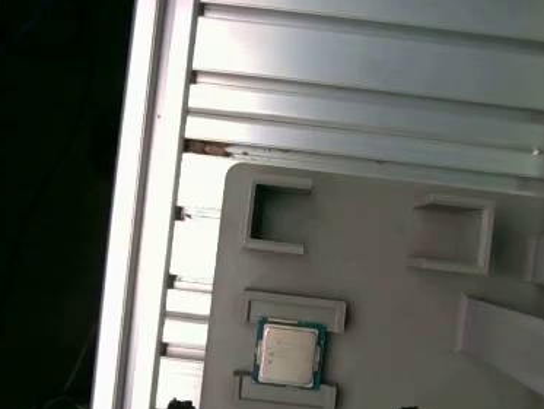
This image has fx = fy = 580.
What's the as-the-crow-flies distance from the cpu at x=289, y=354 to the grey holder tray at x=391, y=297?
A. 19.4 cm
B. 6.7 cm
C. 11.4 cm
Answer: B.
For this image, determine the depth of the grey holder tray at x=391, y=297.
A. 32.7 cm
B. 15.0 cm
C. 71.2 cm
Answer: A.
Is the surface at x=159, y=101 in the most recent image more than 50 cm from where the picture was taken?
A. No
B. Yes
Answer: A.
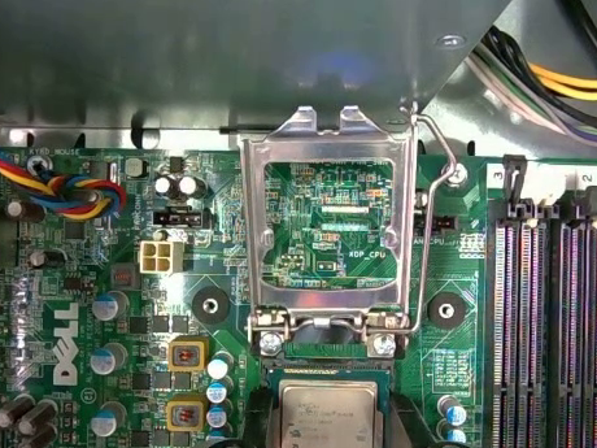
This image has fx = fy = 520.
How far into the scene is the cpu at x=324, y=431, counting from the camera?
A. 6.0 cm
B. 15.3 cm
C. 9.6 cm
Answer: B.
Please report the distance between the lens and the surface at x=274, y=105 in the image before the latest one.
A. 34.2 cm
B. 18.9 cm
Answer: A.
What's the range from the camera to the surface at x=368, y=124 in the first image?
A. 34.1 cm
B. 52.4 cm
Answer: A.
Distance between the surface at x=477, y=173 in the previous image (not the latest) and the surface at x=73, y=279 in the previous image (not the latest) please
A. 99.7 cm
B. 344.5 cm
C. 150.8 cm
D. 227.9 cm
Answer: A.
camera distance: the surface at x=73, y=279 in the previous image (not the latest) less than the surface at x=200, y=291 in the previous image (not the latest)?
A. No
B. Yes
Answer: A.
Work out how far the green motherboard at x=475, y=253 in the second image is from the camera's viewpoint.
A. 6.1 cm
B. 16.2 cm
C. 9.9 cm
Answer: B.
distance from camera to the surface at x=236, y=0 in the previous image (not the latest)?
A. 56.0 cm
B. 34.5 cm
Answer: B.
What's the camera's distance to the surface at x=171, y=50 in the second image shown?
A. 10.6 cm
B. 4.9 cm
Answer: A.
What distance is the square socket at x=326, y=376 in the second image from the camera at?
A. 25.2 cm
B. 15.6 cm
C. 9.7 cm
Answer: B.
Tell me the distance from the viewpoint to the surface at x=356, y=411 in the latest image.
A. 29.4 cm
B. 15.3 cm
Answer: B.
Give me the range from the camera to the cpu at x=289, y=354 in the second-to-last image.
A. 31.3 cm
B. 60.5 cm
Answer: A.
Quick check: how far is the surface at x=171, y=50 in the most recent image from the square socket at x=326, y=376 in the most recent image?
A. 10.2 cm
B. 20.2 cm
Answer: A.
